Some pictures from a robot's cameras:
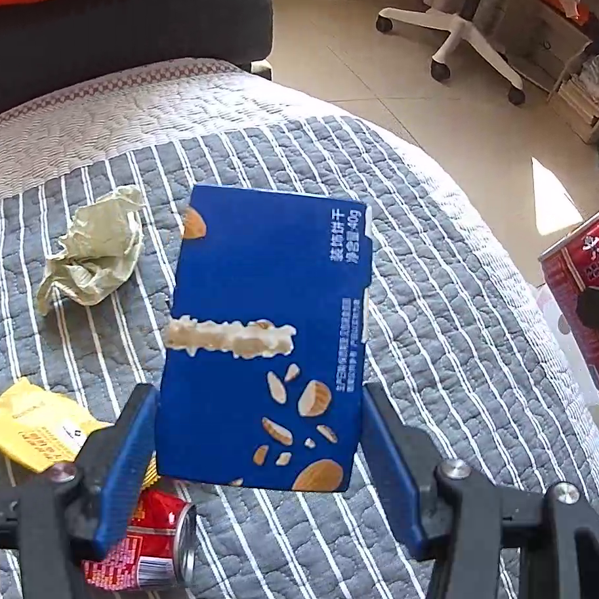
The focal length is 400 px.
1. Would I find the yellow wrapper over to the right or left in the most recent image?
left
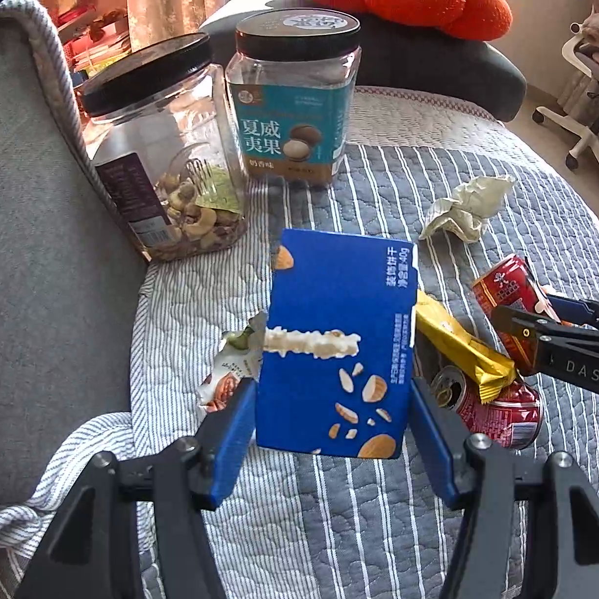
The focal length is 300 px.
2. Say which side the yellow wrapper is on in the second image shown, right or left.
right
